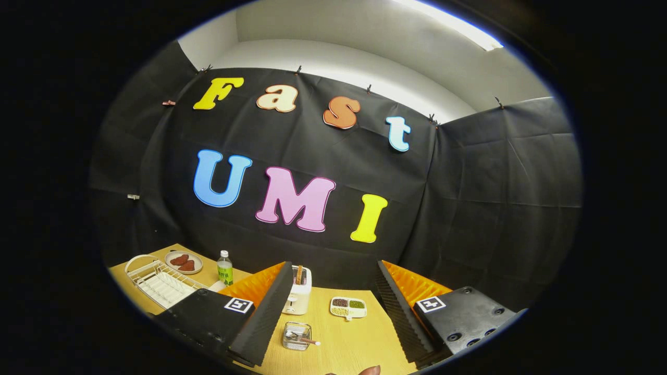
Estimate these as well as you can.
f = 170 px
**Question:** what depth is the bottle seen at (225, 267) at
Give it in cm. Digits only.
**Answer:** 46

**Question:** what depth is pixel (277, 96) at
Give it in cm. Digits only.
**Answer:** 79

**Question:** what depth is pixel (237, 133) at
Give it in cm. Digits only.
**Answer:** 73

